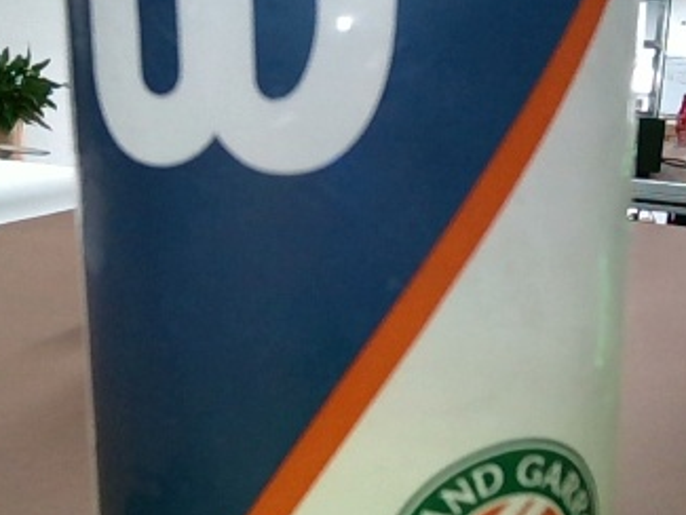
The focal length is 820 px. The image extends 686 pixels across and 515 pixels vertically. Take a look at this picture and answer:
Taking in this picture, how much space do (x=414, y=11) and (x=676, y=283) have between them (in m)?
0.751

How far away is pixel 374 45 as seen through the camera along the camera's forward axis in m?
0.072

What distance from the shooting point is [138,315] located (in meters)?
0.085

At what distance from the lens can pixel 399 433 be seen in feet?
0.259

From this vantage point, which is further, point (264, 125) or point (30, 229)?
point (30, 229)

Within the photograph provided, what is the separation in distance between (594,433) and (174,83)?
0.057 metres

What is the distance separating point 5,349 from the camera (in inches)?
19.75

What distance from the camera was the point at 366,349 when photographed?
78 millimetres

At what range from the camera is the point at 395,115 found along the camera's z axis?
2.88 inches

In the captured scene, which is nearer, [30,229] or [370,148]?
[370,148]

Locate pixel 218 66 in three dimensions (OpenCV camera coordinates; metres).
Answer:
(-0.011, -0.017, 0.074)

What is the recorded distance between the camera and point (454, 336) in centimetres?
7.8

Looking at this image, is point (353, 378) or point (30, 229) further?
point (30, 229)

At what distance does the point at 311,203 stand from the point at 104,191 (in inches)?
0.94

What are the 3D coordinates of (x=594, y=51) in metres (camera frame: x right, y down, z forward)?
(0.025, -0.020, 0.078)

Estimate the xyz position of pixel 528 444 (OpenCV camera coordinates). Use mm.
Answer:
(19, 19, 83)

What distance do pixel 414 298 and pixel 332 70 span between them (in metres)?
0.022

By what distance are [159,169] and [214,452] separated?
0.028 metres

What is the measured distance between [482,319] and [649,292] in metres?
0.684

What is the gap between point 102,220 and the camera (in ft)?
0.284

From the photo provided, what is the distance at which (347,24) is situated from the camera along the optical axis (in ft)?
0.234
